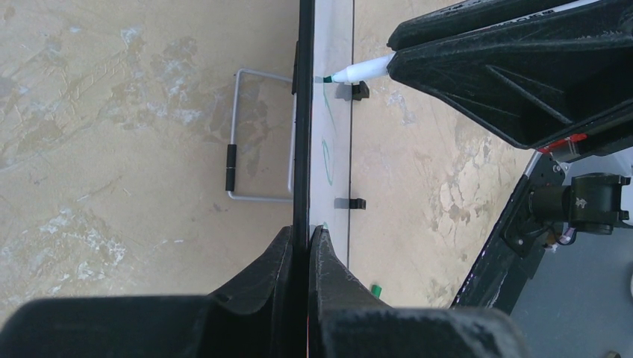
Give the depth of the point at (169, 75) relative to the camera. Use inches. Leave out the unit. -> 13.8
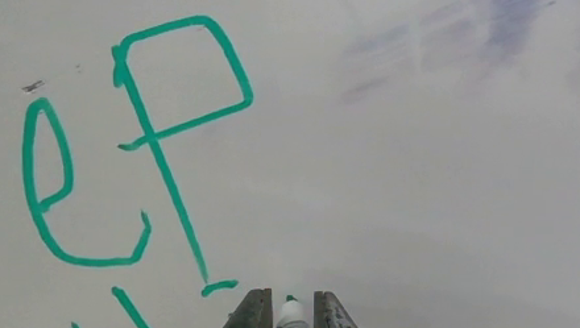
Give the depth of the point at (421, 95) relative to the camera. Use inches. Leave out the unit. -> 6.3
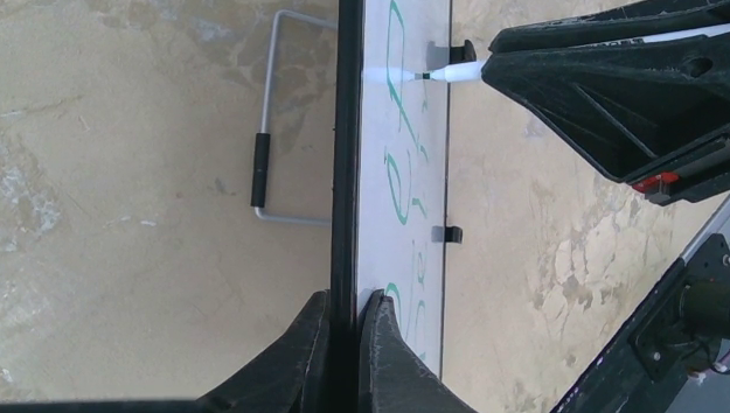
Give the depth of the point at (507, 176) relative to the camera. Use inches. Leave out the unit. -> 18.4
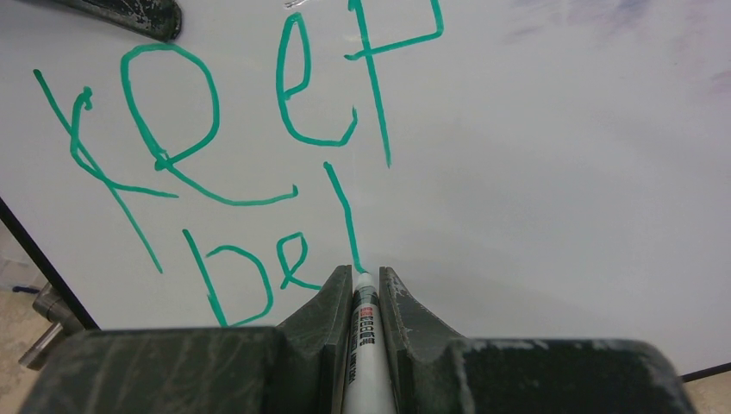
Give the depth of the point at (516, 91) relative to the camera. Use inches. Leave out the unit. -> 5.9
